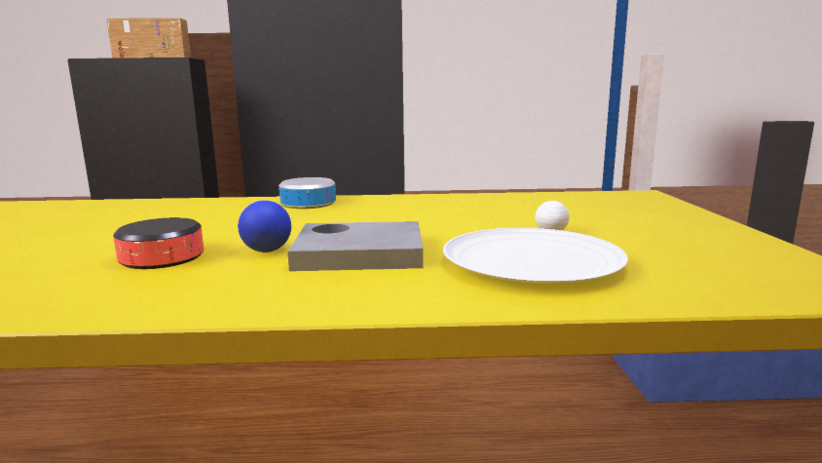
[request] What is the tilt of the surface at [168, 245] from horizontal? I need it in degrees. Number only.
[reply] 90
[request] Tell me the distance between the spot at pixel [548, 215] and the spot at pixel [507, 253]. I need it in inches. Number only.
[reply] 3.9
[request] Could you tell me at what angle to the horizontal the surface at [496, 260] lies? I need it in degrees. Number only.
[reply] 0
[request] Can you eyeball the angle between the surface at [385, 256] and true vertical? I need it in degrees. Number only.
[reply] 0
